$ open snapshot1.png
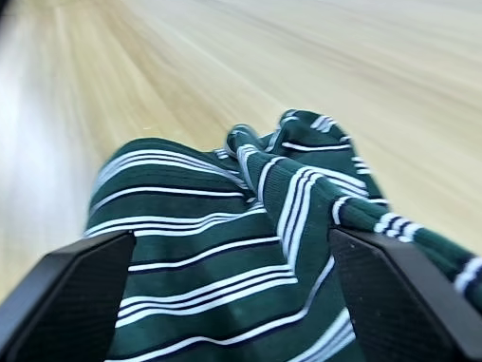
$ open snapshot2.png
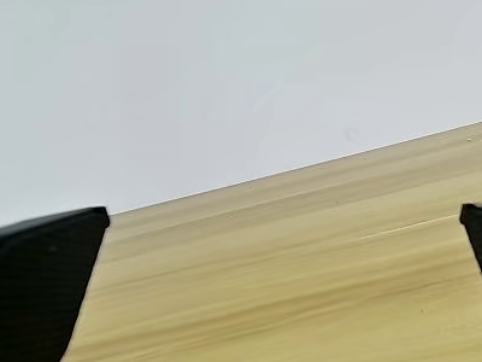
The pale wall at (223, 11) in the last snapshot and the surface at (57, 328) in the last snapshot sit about 49.8cm from each other.
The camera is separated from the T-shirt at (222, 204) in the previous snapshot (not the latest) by 16.8cm.
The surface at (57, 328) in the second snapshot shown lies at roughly 7.4cm from the camera.
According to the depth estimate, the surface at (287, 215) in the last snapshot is 45.5cm from the camera.
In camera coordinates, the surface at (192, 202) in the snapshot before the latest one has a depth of 17.2cm.
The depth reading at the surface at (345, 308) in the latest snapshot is 26.1cm.
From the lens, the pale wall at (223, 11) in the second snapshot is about 50.1cm away.
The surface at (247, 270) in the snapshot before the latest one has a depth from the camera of 13.3cm.
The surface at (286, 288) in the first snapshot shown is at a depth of 12.6cm.
